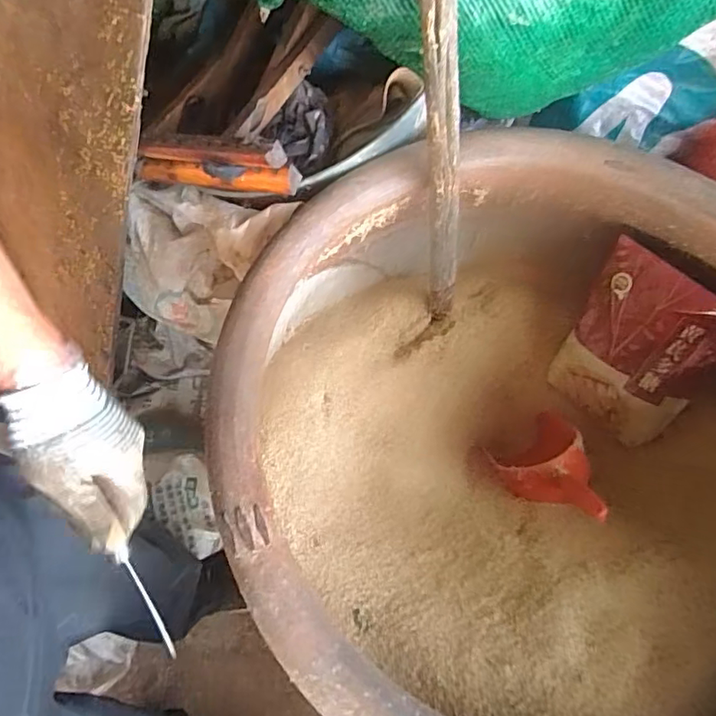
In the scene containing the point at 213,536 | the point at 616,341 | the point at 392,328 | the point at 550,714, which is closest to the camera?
the point at 550,714

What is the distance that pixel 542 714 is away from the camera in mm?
567

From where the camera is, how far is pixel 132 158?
2.298ft

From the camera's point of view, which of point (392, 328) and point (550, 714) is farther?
point (392, 328)

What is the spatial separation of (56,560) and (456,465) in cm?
59.7

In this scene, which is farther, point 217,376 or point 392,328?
point 392,328

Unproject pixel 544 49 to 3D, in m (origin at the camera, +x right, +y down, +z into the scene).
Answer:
(0.203, -0.337, 0.588)

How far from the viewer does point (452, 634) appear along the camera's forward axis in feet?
2.05

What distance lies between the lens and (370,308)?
3.186ft

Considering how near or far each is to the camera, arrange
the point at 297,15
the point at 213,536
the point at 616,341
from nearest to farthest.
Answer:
the point at 297,15, the point at 616,341, the point at 213,536

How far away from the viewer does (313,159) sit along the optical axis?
713mm

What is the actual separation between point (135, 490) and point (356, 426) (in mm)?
465

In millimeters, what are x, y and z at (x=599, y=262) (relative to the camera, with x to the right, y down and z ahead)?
(388, -156, 896)

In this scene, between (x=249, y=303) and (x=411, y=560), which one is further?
(x=411, y=560)

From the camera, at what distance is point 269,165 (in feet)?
2.06

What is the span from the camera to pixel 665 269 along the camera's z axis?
0.78 meters

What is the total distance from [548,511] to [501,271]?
408 millimetres

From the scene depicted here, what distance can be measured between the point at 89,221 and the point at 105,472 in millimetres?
572

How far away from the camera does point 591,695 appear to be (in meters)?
0.58

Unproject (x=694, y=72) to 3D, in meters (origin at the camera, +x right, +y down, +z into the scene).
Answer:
(0.451, -0.384, 0.734)

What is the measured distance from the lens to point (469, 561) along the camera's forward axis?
71.9 centimetres

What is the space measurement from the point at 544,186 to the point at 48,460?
71.9 cm

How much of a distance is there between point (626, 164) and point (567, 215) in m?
0.17
